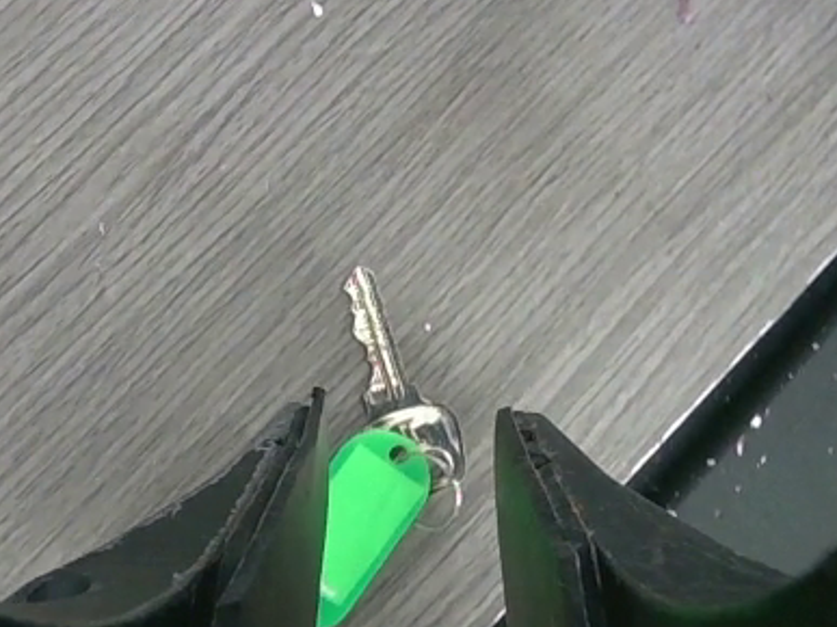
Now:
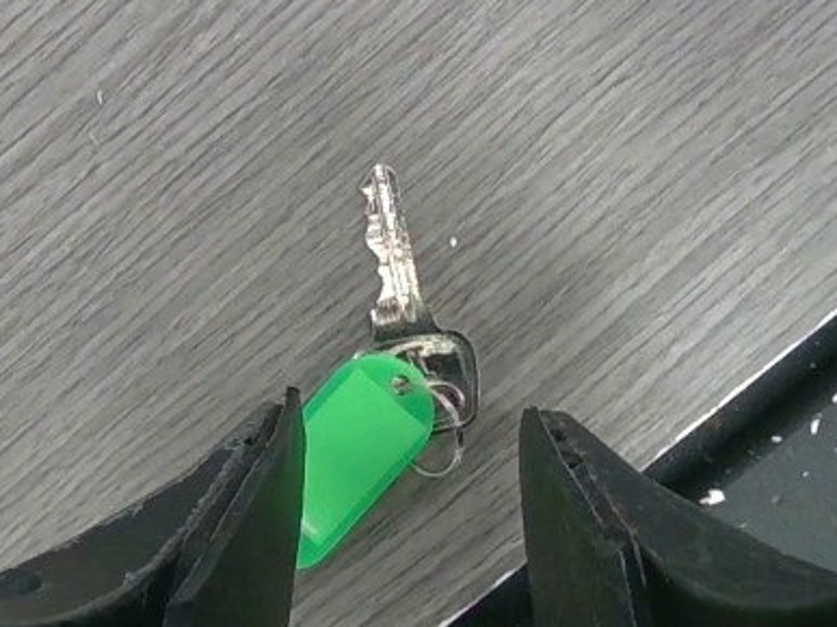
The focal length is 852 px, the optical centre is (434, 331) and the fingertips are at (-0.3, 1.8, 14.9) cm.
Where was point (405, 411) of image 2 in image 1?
[405, 477]
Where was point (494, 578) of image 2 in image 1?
[494, 613]
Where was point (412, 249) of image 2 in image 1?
[393, 336]
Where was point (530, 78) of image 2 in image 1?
[477, 185]
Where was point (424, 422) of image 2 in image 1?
[422, 484]
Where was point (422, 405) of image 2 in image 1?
[419, 469]
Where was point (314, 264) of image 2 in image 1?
[309, 358]
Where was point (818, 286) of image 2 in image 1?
[727, 333]
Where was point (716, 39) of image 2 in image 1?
[622, 142]
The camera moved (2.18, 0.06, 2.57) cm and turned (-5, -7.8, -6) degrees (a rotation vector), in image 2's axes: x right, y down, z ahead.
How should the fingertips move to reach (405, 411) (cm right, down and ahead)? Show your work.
In image 1: (405, 477)
Lens distortion: small
With the camera's turn undone = (405, 477) rotated by (5, 7.8, 6) degrees = (510, 404)
Parallax in x = 510 − 405 = 105 px
Pixels from centre = 510 − 434 = 76 px
Depth = (focal length × move right − pixels from centre × move ahead) / parallax = (852 × 2.18 − 76 × 2.57) / 105 = (1857.36 − 195.32) / 105 = 1662.04 / 105 = 15.8 cm
Right of the camera = (x − centre x) × depth / focal length = (405 − 434) × 15.8 / 852 = -0.5 cm
Down from the camera = (y − centre y) × depth / focal length = (411 − 331) × 15.8 / 852 = 1.5 cm
Offset = (right, down, depth) − fingertips = (-0.5, 1.5, 15.8) − (-0.3, 1.8, 14.9) = (-0.2, -0.3, 0.9) cm
Between the fingers? maybe
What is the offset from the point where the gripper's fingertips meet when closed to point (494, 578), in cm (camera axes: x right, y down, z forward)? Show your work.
In image 1: (494, 613)
Lens distortion: small
With the camera's turn undone = (494, 613) rotated by (5, 7.8, 6) degrees = (583, 547)
Parallax in x = 583 − 494 = 89 px
Pixels from centre = 583 − 434 = 149 px
Depth = (focal length × move right − pixels from centre × move ahead) / parallax = (852 × 2.18 − 149 × 2.57) / 89 = (1857.36 − 382.93) / 89 = 1474.43 / 89 = 16.6 cm
Right of the camera = (x − centre x) × depth / focal length = (494 − 434) × 16.6 / 852 = 1.2 cm
Down from the camera = (y − centre y) × depth / focal length = (578 − 331) × 16.6 / 852 = 4.8 cm
Offset = (right, down, depth) − fingertips = (1.2, 4.8, 16.6) − (-0.3, 1.8, 14.9) = (1.5, 3.0, 1.7) cm
Between the fingers? no
